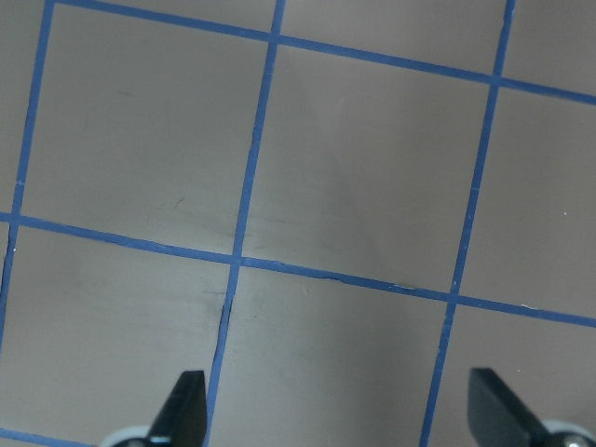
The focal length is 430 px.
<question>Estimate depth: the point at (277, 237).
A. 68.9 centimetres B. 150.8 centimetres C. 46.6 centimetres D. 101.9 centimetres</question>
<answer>C. 46.6 centimetres</answer>
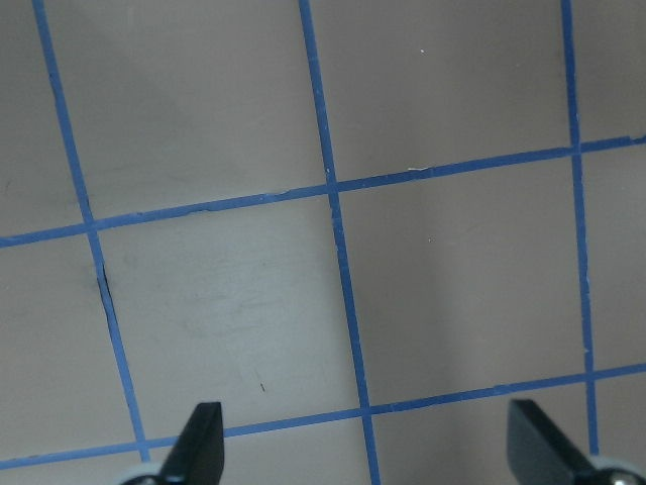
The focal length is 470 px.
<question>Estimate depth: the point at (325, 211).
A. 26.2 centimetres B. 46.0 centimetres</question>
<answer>B. 46.0 centimetres</answer>
